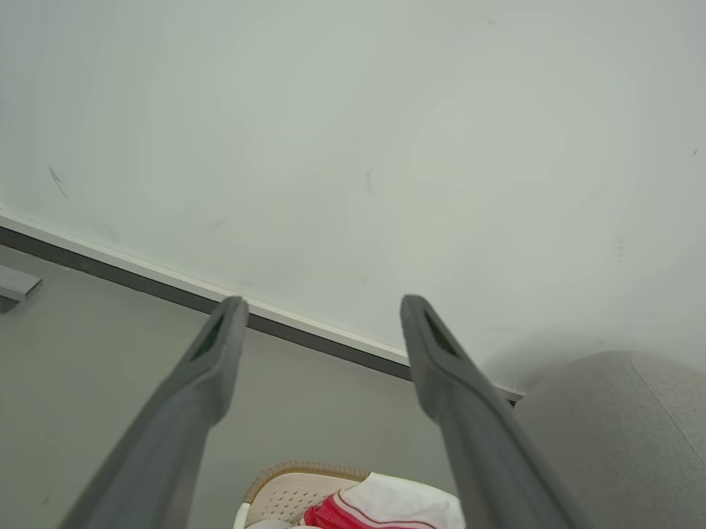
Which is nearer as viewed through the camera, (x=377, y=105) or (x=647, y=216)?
(x=377, y=105)

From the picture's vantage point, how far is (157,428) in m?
0.064

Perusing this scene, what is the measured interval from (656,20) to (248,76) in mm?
511

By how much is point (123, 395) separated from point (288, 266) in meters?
0.330

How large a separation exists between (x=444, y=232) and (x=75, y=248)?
637 mm

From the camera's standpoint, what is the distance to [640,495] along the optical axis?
0.469 metres

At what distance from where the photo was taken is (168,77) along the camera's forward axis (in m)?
0.499

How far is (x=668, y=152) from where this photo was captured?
22.55 inches

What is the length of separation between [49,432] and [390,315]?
562mm

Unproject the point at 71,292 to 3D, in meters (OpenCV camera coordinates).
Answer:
(-0.493, 0.048, 0.613)

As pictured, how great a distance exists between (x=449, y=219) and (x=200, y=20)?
1.466 feet

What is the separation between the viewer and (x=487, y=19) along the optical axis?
48.2 centimetres

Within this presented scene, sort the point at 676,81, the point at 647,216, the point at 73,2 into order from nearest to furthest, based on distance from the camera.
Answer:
the point at 73,2 → the point at 676,81 → the point at 647,216

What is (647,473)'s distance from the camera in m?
0.476

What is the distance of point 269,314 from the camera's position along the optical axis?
71.3 cm

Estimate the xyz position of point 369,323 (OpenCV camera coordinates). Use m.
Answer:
(0.032, 0.115, 0.745)

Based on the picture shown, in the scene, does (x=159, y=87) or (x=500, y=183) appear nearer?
(x=159, y=87)

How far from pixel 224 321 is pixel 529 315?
0.738 meters

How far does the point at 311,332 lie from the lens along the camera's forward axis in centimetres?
73.5

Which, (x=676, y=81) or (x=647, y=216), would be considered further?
(x=647, y=216)

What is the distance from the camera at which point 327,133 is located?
0.547 m

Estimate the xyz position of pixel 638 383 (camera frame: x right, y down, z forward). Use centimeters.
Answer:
(40.2, 16.8, 55.9)

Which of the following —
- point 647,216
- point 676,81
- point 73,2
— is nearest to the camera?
point 73,2
